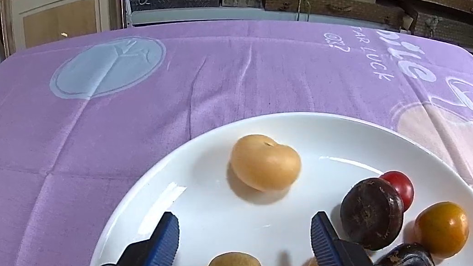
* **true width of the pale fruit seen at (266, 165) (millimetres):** 44
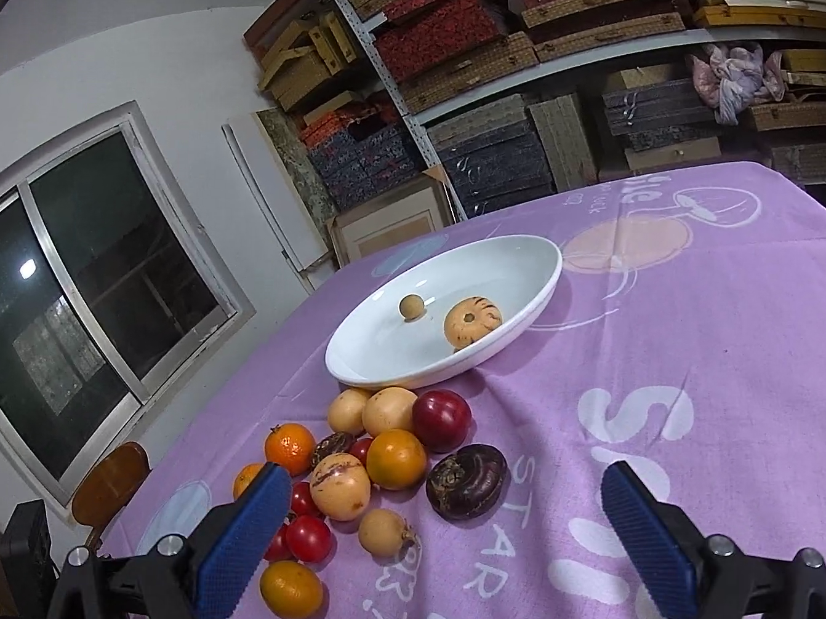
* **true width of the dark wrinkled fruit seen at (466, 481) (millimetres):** 48
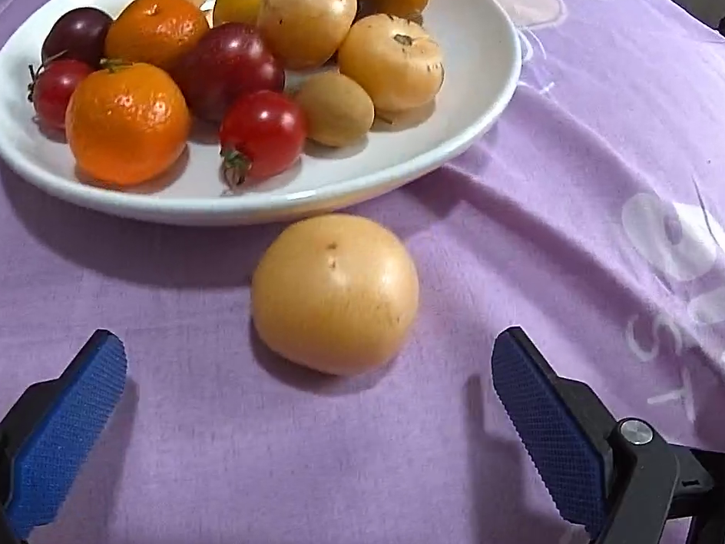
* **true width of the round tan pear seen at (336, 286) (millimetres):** 44
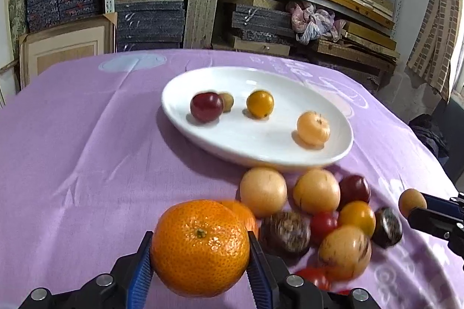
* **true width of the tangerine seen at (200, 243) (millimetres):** 45
